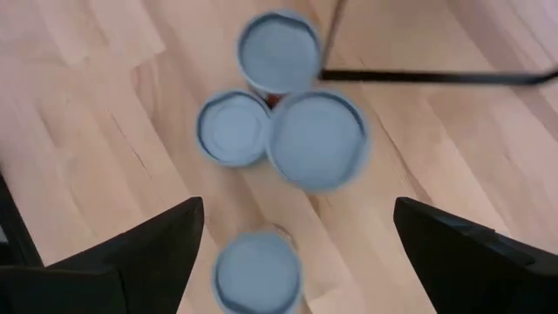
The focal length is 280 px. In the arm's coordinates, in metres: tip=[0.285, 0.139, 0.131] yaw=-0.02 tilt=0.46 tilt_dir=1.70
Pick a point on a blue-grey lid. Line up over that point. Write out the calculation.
Blue-grey lid: pixel (318, 144)
Where the gripper would land: (301, 194)
Gap right in the picture ≈ 0.011 m
Gap up in the picture ≈ 0.034 m
Picture right, in the arm's axes = (cos(yaw), sin(yaw)) = (cos(-0.02), sin(-0.02)) = (1.000, -0.020)
Picture up, in the arm's axes = (-sin(yaw), cos(yaw)) = (0.020, 1.000)
Move = gap right × picture right + gap up × picture up = 0.011 × (1.000, -0.020) + 0.034 × (0.020, 1.000) = (0.012, 0.034) m
New position = tip + move = (0.285, 0.139) + (0.012, 0.034) = (0.297, 0.173) m
Length of the move = √(0.012² + 0.034²) = 0.036 m
Lined up already (within 0.02 m)? 0.036 ≥ 0.02, so no
